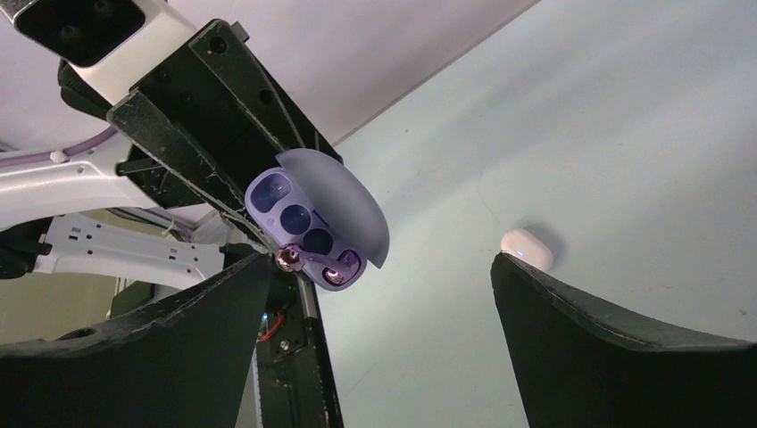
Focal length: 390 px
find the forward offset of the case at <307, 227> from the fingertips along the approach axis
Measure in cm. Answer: Approx. 1.9 centimetres.
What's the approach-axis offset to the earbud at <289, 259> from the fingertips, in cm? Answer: Looks like 0.9 centimetres.
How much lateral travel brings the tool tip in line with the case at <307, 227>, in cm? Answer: About 3.1 centimetres to the left.
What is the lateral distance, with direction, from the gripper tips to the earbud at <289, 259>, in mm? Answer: My estimate is 39 millimetres to the left.
